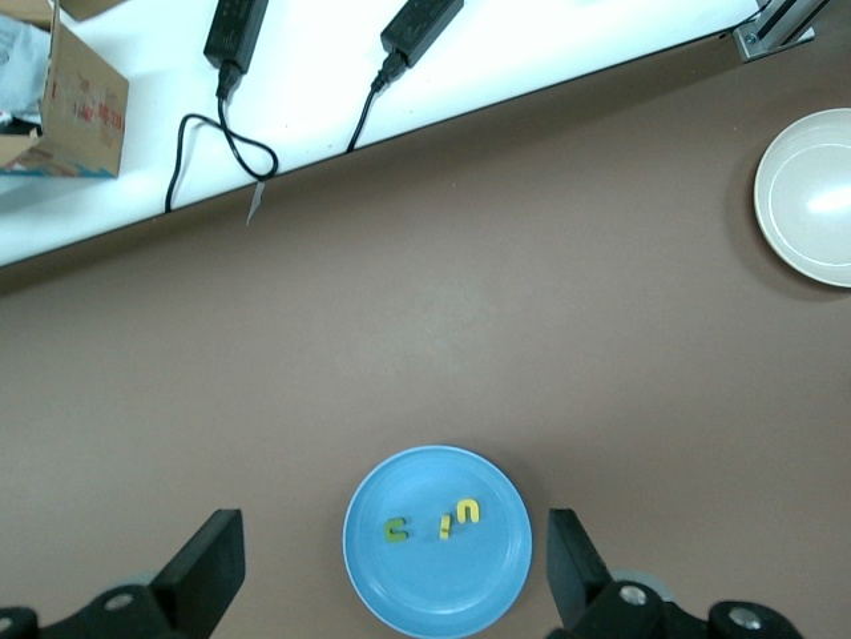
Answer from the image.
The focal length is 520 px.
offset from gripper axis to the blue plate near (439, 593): right by 2 centimeters, then down by 26 centimeters
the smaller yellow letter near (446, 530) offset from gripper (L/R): right by 3 centimeters
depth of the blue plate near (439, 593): 55 centimeters
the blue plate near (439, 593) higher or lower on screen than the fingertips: lower
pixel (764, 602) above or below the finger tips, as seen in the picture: below
